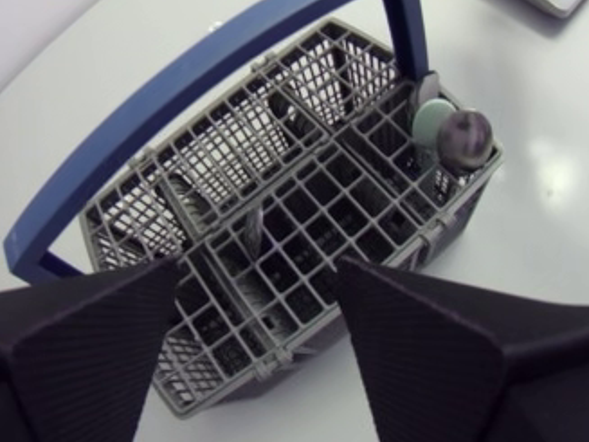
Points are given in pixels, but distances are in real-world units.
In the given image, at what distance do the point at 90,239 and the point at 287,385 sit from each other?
6.91 inches

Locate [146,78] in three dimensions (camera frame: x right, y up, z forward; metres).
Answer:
(-0.174, 0.166, 0.437)

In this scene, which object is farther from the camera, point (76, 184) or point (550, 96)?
point (550, 96)

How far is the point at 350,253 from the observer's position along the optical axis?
0.199m

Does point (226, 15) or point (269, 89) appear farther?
point (226, 15)

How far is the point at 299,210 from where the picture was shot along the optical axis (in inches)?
8.37

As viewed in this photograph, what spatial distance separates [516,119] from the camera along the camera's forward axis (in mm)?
317

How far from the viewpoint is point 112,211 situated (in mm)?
242

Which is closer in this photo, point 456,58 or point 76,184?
point 76,184

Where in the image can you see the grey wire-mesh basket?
(319, 202)

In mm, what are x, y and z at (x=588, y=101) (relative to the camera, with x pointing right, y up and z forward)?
(282, 99, 302)

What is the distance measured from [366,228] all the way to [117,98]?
1.226 ft

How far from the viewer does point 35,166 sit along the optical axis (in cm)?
43.8

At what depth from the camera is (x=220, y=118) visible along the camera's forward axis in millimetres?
244

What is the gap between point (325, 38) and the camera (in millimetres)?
242

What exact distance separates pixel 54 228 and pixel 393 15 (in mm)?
173

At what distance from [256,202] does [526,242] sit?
216 mm

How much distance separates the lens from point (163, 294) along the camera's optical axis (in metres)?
0.097
